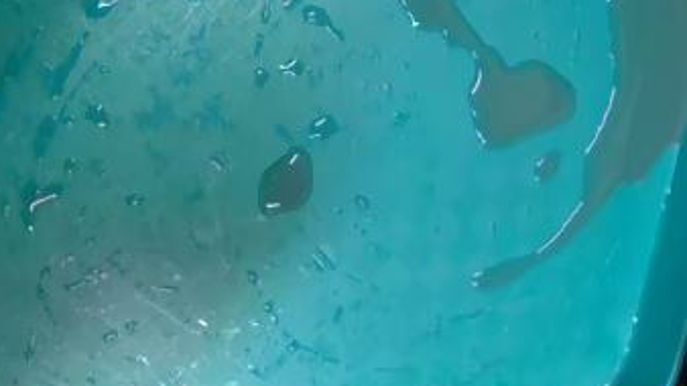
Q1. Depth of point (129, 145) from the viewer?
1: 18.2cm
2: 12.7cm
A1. 1

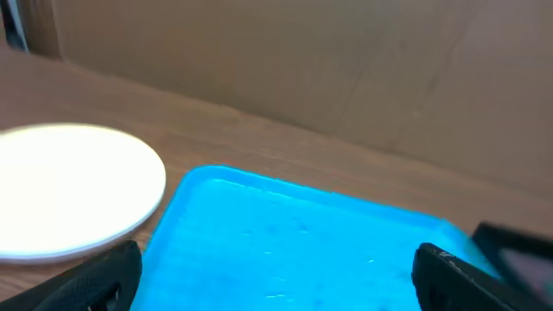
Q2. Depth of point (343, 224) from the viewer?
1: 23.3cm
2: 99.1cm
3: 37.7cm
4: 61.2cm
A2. 3

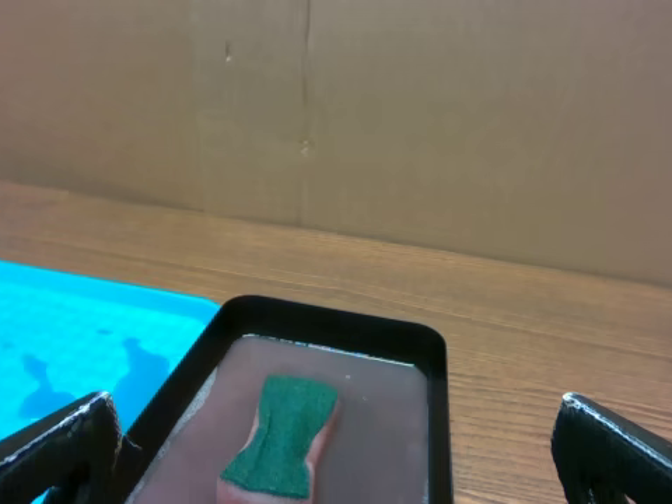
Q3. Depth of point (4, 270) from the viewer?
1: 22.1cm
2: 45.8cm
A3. 2

